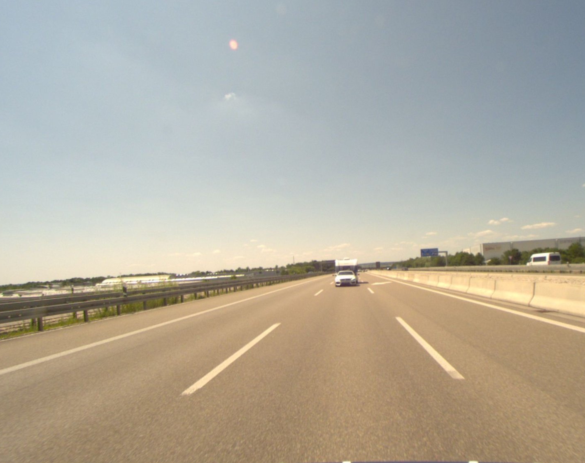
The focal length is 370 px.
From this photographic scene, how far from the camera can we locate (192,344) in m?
8.91

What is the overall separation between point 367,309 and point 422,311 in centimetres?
237

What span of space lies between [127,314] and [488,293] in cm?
1621

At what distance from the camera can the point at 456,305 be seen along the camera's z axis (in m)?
13.9

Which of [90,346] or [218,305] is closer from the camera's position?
[90,346]

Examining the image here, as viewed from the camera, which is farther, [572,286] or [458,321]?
[572,286]

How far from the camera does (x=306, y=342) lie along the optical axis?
8.28 metres

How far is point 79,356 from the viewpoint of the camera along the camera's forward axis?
8.43m

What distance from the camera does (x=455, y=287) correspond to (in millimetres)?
20913

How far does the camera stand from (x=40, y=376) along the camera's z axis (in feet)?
22.8

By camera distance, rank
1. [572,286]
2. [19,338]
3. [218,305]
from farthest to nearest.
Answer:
1. [218,305]
2. [19,338]
3. [572,286]

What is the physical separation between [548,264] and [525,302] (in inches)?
1691

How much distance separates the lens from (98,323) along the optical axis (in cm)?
1467

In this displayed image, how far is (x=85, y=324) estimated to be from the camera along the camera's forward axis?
14655 mm

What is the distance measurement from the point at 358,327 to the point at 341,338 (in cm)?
140

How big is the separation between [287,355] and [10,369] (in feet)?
16.9

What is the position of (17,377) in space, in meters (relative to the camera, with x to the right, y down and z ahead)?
(-4.62, 2.54, 6.95)

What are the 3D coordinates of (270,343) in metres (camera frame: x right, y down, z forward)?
(-0.45, 2.59, 8.56)

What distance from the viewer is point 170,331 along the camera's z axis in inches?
445

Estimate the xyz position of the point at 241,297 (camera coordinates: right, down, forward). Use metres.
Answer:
(-3.05, 4.24, 24.08)

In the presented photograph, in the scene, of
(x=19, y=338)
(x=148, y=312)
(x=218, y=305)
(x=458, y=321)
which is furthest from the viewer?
(x=218, y=305)

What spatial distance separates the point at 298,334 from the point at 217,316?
5.83m
